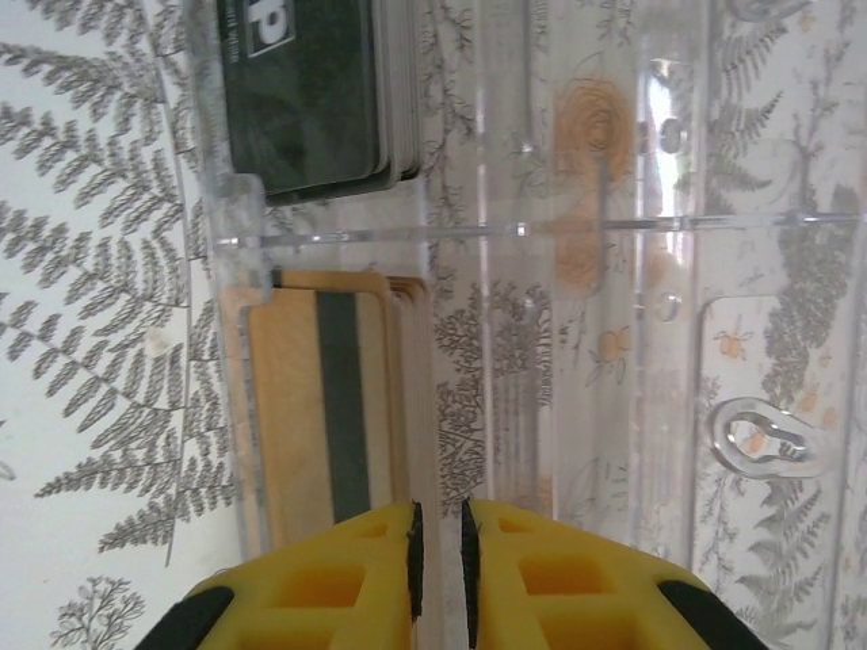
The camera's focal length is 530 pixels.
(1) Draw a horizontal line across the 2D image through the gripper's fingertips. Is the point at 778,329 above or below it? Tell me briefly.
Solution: The point at 778,329 appears above the gripper's fingertips in the 2D image.
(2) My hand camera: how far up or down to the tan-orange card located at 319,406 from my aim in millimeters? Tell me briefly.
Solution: 4mm up in the wrist view.
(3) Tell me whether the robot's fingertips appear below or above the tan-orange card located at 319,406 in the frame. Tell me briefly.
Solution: In the frame, the robot's fingertips are below the tan-orange card located at 319,406.
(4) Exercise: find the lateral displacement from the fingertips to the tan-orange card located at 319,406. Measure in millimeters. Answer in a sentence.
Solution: I'd say 28mm to the left.
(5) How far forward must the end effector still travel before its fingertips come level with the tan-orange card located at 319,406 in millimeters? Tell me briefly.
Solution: About 31mm, forward only.
